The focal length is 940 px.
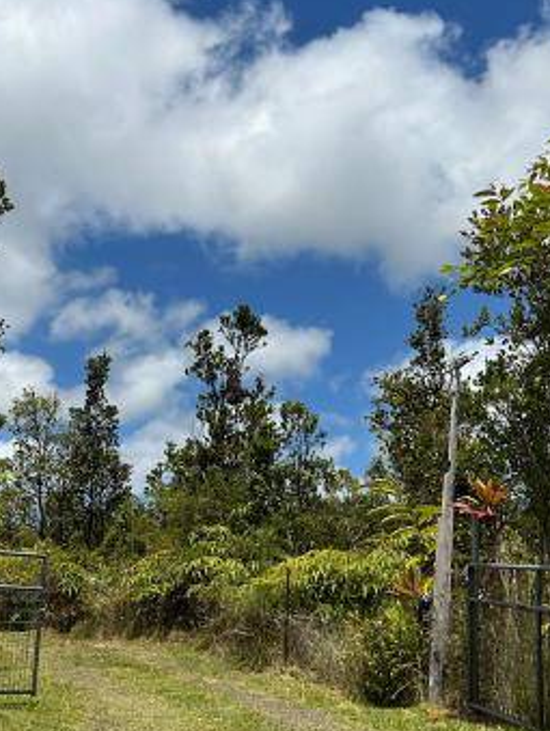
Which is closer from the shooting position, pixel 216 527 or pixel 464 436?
pixel 464 436

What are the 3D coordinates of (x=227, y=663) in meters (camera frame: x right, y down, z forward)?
(-0.77, 4.89, 15.05)

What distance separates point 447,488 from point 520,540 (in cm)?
346

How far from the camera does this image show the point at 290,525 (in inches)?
795

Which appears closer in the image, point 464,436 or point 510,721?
point 510,721

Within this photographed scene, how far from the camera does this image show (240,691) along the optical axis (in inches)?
471

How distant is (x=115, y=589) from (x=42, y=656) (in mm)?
4998

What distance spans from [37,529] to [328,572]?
60.7 ft

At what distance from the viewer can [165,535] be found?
67.5ft

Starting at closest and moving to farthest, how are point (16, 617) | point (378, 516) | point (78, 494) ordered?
point (16, 617), point (378, 516), point (78, 494)

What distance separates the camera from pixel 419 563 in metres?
13.0

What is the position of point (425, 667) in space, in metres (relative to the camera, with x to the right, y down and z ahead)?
(1.79, 3.60, 11.10)

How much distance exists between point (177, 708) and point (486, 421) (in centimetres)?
756

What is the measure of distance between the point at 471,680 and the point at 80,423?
21.2 meters

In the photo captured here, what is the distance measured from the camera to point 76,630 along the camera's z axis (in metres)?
19.8

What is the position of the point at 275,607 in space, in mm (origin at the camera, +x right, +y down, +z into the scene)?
(-1, 3983, 15232)

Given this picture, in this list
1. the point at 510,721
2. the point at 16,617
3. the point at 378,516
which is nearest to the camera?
the point at 510,721

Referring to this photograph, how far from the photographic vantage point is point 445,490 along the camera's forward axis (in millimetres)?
10978

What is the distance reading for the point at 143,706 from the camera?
398 inches

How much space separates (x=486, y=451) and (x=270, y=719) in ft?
22.7

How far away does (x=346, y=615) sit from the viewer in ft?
45.0

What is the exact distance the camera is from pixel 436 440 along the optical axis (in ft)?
53.8
